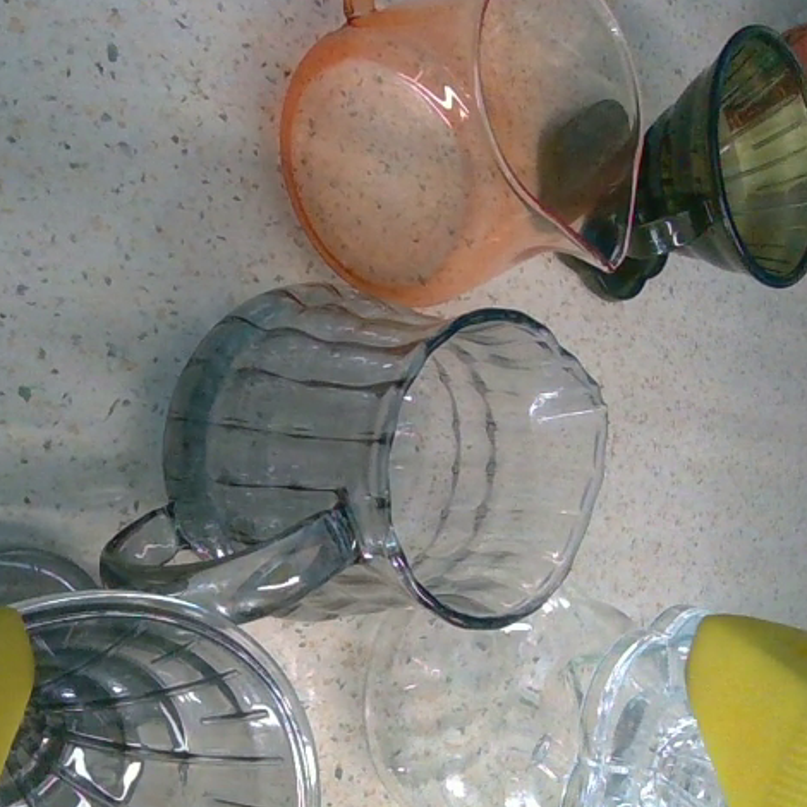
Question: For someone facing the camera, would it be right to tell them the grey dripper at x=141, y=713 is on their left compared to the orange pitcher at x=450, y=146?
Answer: no

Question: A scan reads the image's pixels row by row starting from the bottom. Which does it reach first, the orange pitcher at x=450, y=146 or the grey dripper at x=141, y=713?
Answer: the grey dripper

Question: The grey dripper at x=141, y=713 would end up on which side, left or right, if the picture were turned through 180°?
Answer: right

